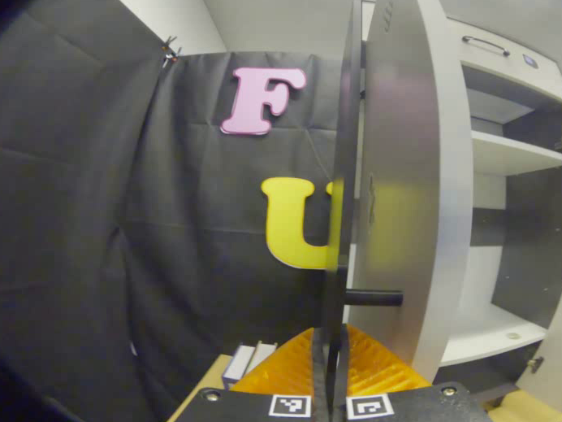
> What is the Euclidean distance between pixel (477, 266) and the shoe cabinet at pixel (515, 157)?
Approx. 15.1 inches.
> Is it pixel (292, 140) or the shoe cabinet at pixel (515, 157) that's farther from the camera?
Pixel (292, 140).
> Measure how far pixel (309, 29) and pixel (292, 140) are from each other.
Approx. 76.1 inches.
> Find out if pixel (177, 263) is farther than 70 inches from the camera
Nope.
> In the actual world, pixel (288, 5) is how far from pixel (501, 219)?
Approx. 92.9 inches.
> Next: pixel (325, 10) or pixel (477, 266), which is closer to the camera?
Pixel (477, 266).
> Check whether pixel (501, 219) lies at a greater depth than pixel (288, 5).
Nope.
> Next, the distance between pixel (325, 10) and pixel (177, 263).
Approx. 92.9 inches.
